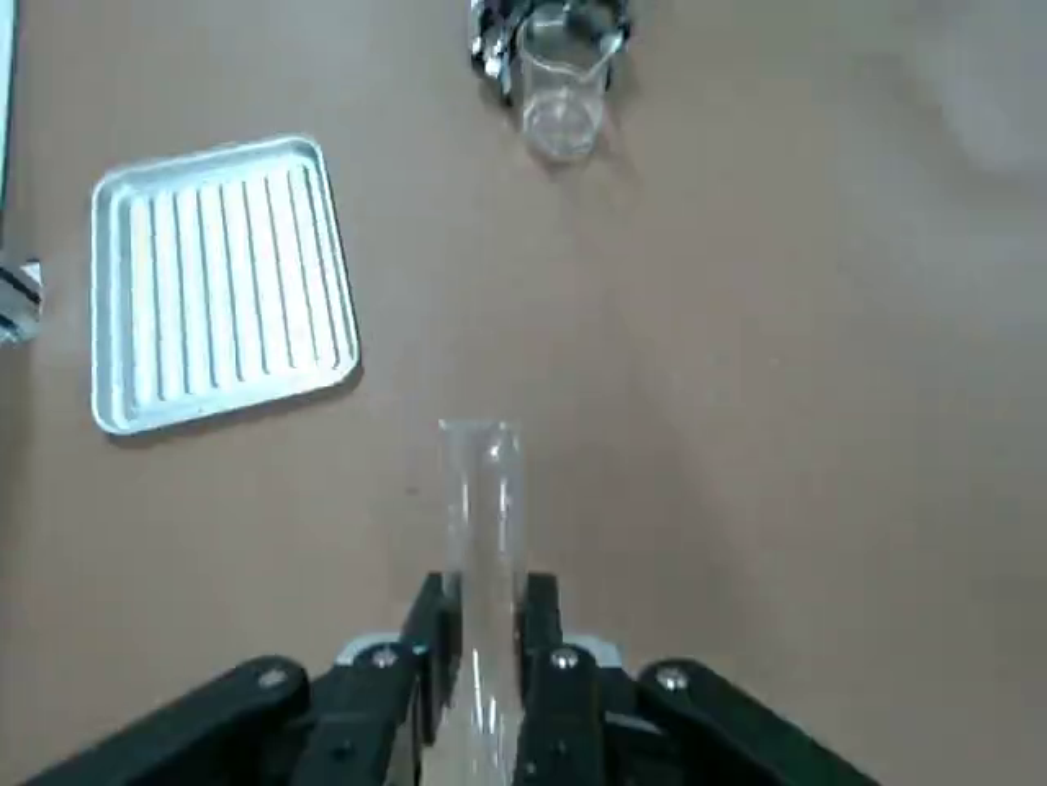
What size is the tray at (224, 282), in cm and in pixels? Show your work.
Physical size ≈ 20.4 cm
Opposite edges: (90, 307), (343, 258)
Size in pixels = √((343 − 90)² + (307 − 258)²) = 258 px
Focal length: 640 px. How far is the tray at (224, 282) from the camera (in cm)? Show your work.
Distance from the camera = focal length × physical size ÷ size in pixels = 640 × 20.4 ÷ 258 = 50.6 cm
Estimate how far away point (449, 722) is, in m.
0.162
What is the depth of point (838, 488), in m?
0.460
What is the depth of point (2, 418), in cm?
47.2
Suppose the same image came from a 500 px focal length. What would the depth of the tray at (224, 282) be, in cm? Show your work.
Distance from the camera = focal length × physical size ÷ size in pixels = 500 × 20.4 ÷ 258 = 39.5 cm
